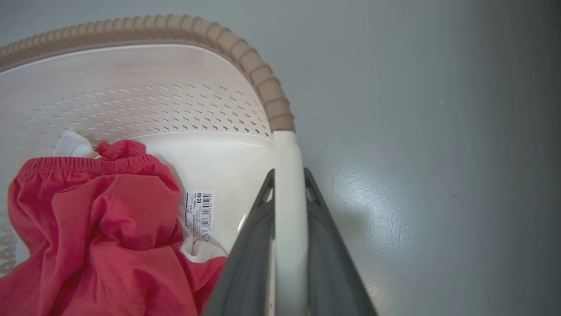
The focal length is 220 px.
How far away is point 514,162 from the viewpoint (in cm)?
17.6

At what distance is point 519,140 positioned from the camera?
0.567 feet

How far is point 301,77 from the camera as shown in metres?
0.205

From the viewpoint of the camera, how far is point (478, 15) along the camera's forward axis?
0.750 ft
